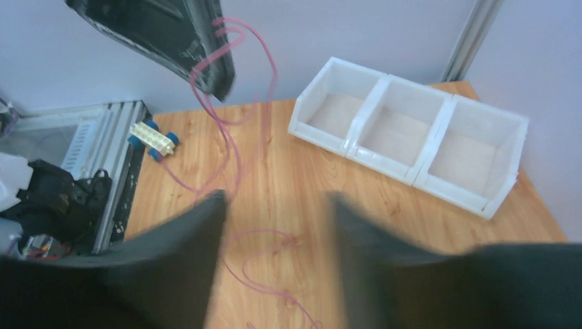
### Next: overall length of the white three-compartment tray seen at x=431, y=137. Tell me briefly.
The longest visible dimension of the white three-compartment tray seen at x=431, y=137 is 36.4 centimetres.

